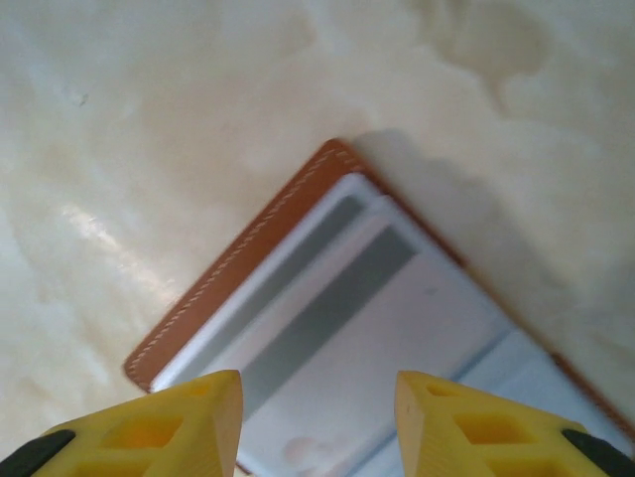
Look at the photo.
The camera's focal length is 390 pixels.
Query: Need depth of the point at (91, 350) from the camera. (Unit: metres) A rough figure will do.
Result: The range from the camera to the point at (91, 350) is 0.13 metres.
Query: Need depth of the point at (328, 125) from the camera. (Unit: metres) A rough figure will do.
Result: The range from the camera to the point at (328, 125) is 0.12 metres.
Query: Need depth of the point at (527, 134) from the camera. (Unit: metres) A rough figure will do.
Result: The range from the camera to the point at (527, 134) is 0.12 metres.
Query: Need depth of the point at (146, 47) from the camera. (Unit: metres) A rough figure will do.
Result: The range from the camera to the point at (146, 47) is 0.12 metres.
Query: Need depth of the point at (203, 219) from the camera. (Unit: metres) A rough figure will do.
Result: The range from the camera to the point at (203, 219) is 0.13 metres.
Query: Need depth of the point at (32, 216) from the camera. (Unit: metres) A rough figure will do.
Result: The range from the camera to the point at (32, 216) is 0.13 metres.
